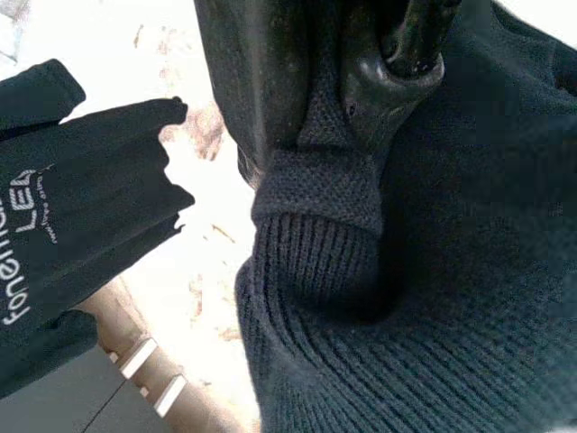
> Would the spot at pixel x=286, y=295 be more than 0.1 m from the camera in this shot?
Nope.
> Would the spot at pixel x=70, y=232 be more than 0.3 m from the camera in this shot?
Yep.
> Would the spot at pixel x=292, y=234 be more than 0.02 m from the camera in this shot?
Yep.
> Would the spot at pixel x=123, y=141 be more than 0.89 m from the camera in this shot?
Nope.
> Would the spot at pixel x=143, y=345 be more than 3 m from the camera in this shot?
Nope.
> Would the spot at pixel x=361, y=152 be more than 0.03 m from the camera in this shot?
Yep.
